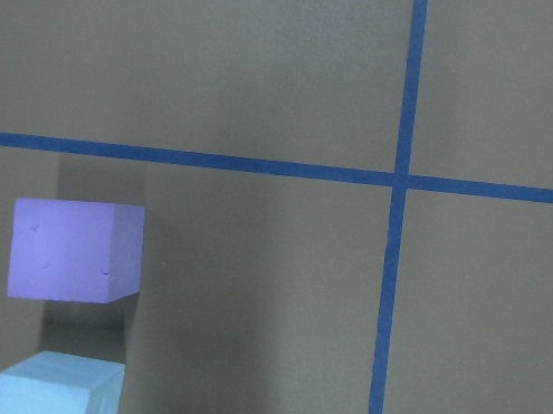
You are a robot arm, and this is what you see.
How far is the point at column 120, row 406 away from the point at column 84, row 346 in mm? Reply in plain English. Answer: Roughly 49 mm.
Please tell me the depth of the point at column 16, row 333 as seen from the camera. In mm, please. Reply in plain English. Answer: Somewhere near 371 mm.
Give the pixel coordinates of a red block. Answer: I don't see any red block in this image.
